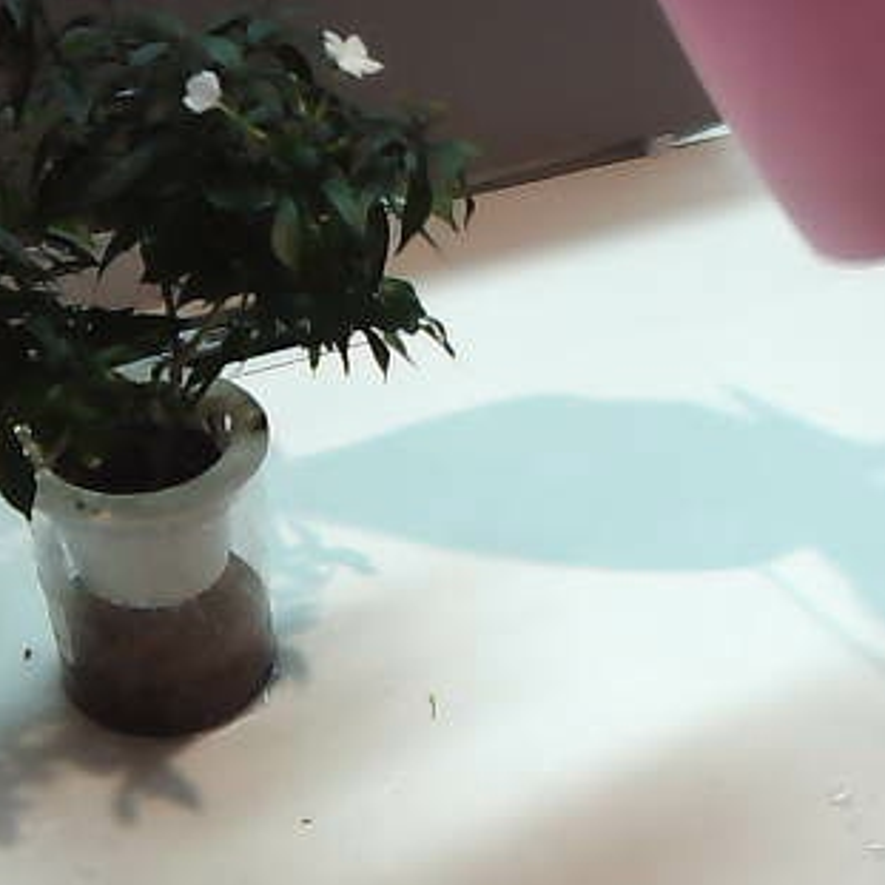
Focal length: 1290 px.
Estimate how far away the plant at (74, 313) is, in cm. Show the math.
Actual size ≈ 16.8 cm
Edges: (16, 507), (163, 16)
Size in the image = √((163 − 16)² + (507 − 16)²) = 513 px
Distance = focal length × actual size ÷ size in the image = 1290 × 16.8 ÷ 513 = 42.2 cm
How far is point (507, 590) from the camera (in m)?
0.688
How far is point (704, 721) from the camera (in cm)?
62.5
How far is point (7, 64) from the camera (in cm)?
42.1
